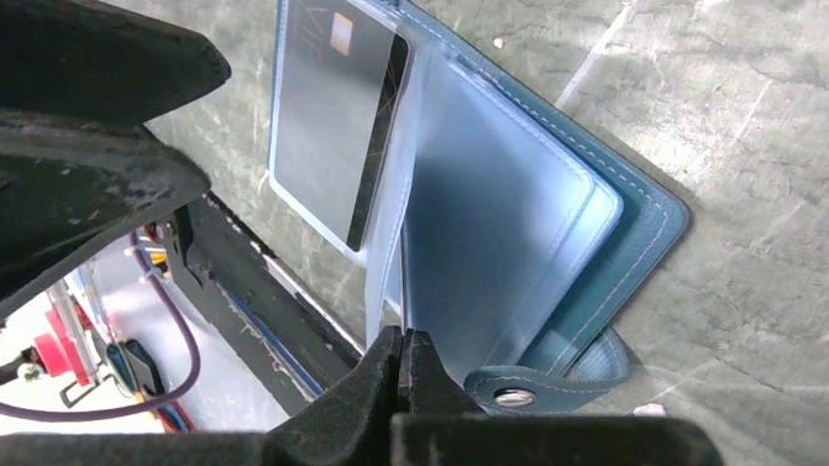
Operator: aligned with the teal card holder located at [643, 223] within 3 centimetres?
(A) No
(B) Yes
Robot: A
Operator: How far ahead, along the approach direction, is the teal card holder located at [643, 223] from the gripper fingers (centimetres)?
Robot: 0.7 centimetres
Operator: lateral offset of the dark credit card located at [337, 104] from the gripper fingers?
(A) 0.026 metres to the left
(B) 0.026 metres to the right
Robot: A
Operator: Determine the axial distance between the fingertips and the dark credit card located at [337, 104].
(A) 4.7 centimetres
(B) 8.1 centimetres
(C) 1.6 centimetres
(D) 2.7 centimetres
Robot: B
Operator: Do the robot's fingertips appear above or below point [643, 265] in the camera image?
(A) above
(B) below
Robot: B
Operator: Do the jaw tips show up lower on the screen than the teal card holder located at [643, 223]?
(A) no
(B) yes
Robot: B
